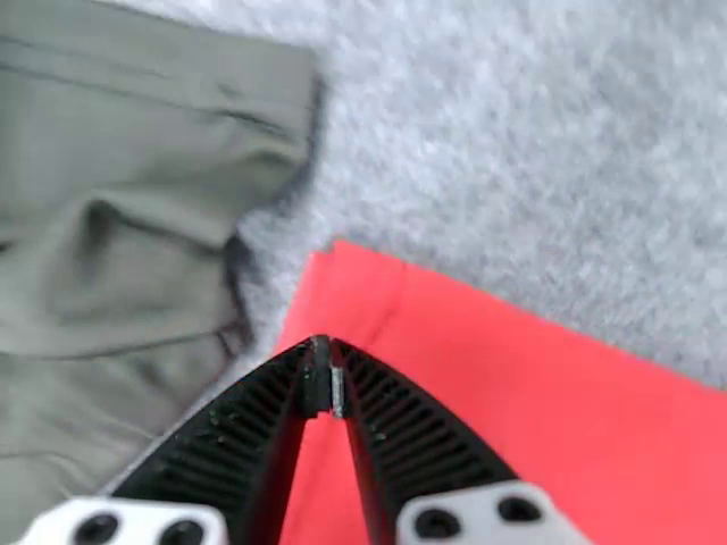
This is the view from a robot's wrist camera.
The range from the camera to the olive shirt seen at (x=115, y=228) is 11.6 cm.
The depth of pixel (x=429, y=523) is 7.3 cm.
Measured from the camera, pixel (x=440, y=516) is 7.3 cm away.
